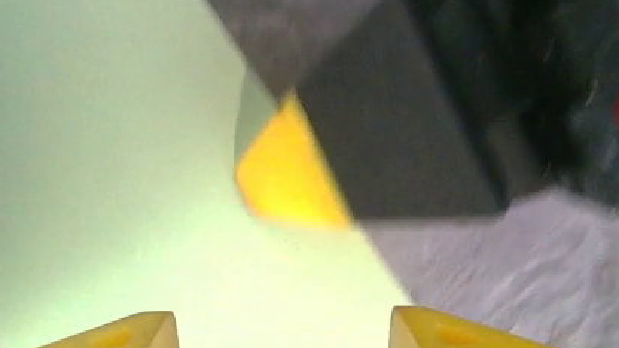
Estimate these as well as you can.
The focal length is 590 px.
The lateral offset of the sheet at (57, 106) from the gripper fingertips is 6.5 centimeters left.
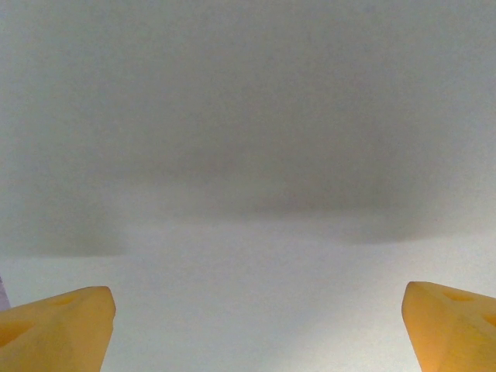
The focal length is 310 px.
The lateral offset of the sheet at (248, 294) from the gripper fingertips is 0.3 centimeters left.
